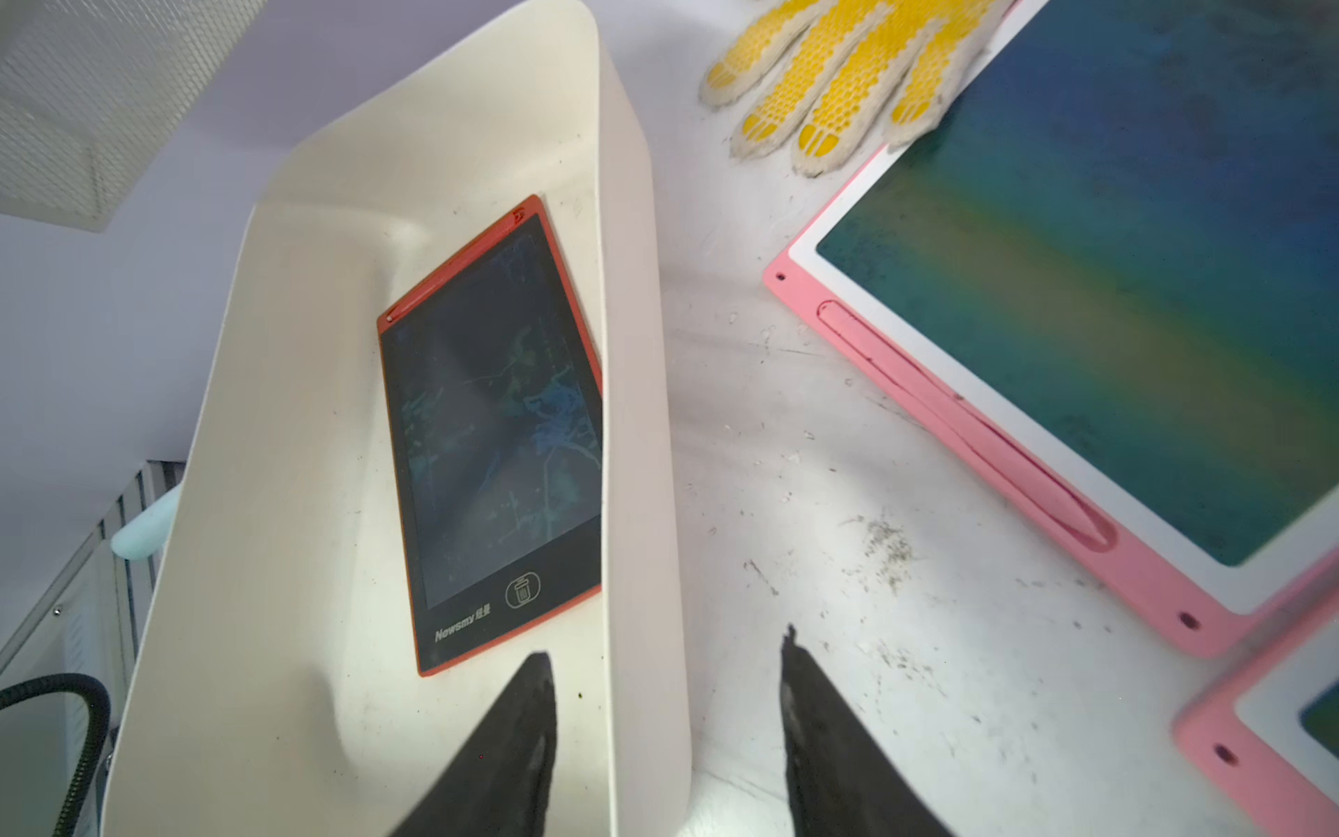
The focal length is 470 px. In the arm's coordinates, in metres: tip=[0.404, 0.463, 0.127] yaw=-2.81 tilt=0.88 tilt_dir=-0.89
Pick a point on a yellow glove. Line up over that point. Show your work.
Yellow glove: pixel (876, 47)
Where the gripper would land: (763, 637)
Gap right in the picture: about 0.073 m
Gap up in the picture: about 0.240 m
Picture right, in the arm's axes = (cos(yaw), sin(yaw)) = (cos(-2.81), sin(-2.81)) = (-0.946, -0.326)
Picture up, in the arm's axes = (-sin(yaw), cos(yaw)) = (0.326, -0.946)
Move = gap right * picture right + gap up * picture up = 0.073 * (-0.946, -0.326) + 0.240 * (0.326, -0.946) = (0.009, -0.251) m
Target = tip + move = (0.404, 0.463) + (0.009, -0.251) = (0.413, 0.212) m
Distance to move = sqrt(0.009^2 + (-0.251)^2) = 0.251 m
Lined up before the move (within 0.02 m)? 0.251 >= 0.02, so no
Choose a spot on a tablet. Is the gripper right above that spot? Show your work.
Tablet: pixel (490, 367)
Where the gripper would land: (763, 637)
Gap right in the picture: about -0.140 m
Gap up in the picture: about 0.124 m
Picture right, in the arm's axes = (cos(yaw), sin(yaw)) = (cos(-2.81), sin(-2.81)) = (-0.946, -0.326)
Picture up, in the arm's axes = (-sin(yaw), cos(yaw)) = (0.326, -0.946)
Move = gap right * picture right + gap up * picture up = -0.140 * (-0.946, -0.326) + 0.124 * (0.326, -0.946) = (0.173, -0.072) m
Target = tip + move = (0.404, 0.463) + (0.173, -0.072) = (0.577, 0.391) m
Distance to move = sqrt(0.173^2 + (-0.072)^2) = 0.187 m
Lined up (within 0.02 m)? 0.187 >= 0.02, so no
